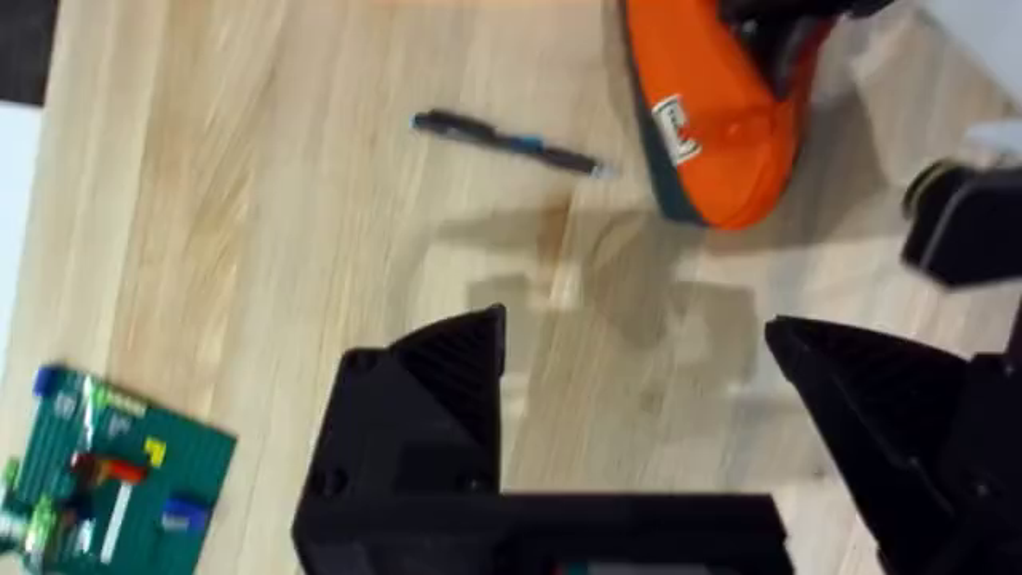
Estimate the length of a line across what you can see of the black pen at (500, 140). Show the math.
Real span ≈ 13.8 cm
Edge pixels: (415, 115), (609, 173)
Apparent span = √((609 − 415)² + (173 − 115)²) = 202 px
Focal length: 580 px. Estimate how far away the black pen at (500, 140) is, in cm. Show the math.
Distance = focal length × real span ÷ apparent span = 580 × 13.8 ÷ 202 = 39.6 cm
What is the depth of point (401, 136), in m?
0.408
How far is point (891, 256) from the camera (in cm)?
37.2
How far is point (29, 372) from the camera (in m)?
0.456
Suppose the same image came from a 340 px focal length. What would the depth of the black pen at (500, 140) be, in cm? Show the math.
Distance = focal length × real span ÷ apparent span = 340 × 13.8 ÷ 202 = 23.2 cm
